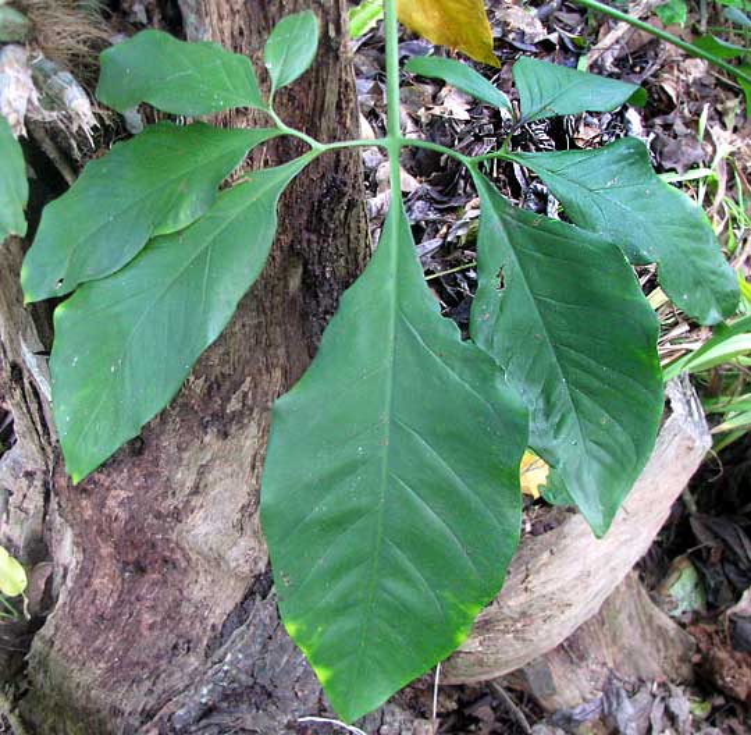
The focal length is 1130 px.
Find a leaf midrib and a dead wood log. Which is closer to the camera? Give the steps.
Leaf midrib: at (388, 439), depth: about 45.5 cm
Dead wood log: at (582, 560), depth: about 71.5 cm
Depths: 45.5 < 71.5
Answer: leaf midrib
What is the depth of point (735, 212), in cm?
79.7
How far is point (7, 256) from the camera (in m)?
0.514
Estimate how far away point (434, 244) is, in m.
0.673
